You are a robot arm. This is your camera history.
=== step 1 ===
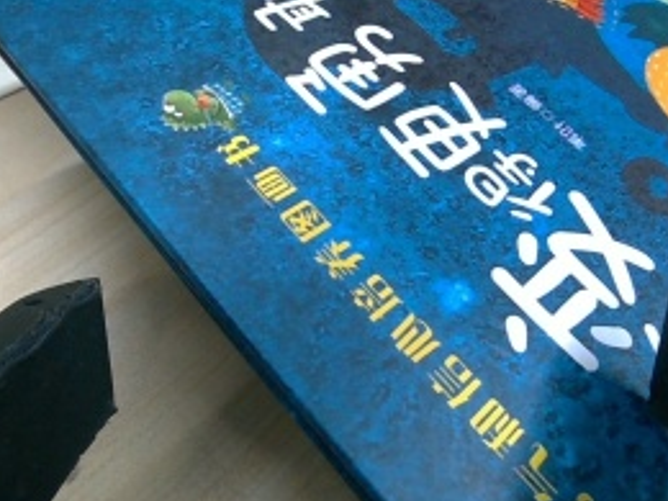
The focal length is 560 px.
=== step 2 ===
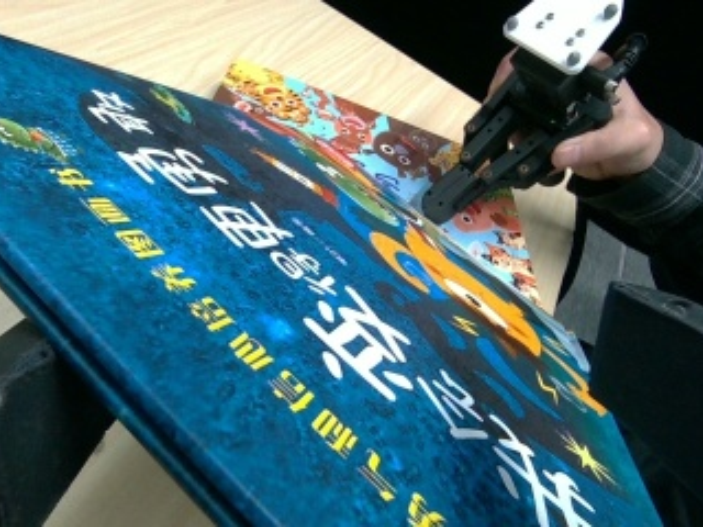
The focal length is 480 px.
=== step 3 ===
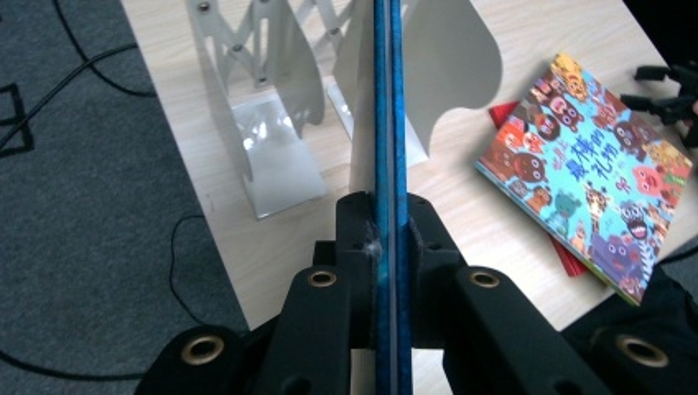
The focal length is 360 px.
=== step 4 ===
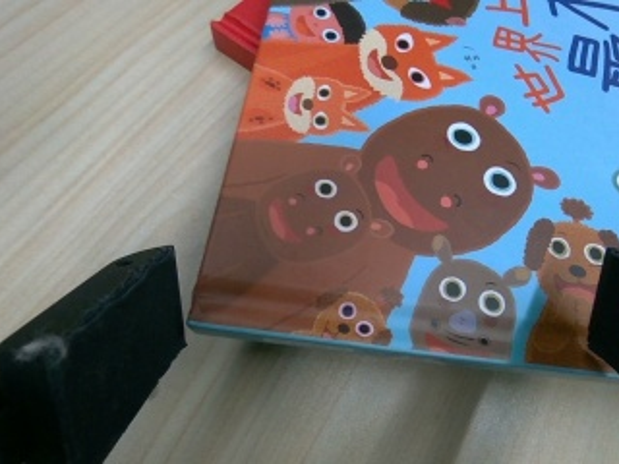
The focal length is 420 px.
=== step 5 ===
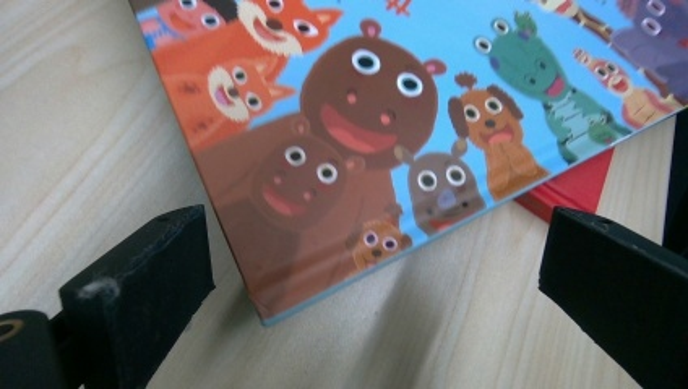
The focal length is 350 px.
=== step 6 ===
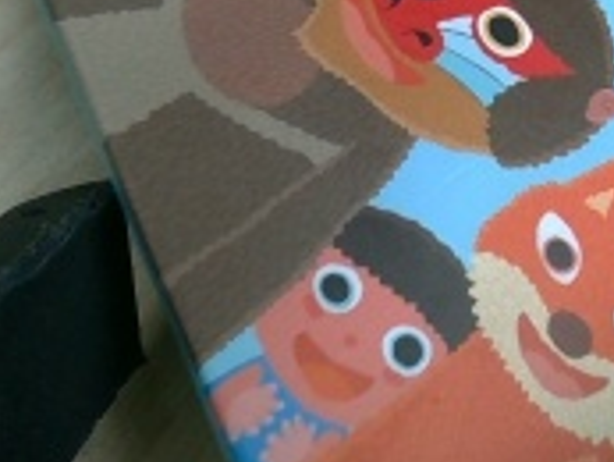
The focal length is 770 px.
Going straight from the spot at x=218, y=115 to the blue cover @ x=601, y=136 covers 4.5 centimeters.
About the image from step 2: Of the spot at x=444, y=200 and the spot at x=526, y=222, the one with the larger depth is the spot at x=526, y=222.
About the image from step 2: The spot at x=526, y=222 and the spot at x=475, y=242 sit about 13.0 centimeters from each other.
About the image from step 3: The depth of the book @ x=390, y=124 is 9.7 centimeters.
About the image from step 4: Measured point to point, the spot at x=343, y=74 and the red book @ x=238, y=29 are 5.5 centimeters apart.
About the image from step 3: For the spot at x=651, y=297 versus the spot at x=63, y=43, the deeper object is the spot at x=63, y=43.
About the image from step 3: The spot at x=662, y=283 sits 55.6 centimeters from the camera.
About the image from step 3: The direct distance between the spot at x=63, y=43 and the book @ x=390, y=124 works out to 130.5 centimeters.
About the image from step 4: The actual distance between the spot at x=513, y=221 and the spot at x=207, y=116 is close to 10.6 centimeters.
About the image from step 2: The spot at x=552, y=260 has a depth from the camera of 43.4 centimeters.
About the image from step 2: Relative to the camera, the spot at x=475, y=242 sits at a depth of 34.9 centimeters.
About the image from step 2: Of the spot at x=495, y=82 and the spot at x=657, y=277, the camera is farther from the spot at x=657, y=277.
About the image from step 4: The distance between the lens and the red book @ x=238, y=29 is 15.1 centimeters.
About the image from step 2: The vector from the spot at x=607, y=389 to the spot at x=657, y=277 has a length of 45.5 centimeters.
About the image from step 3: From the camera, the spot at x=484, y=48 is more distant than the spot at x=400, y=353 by 23.8 centimeters.
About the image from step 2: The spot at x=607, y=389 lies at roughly 8.8 centimeters from the camera.
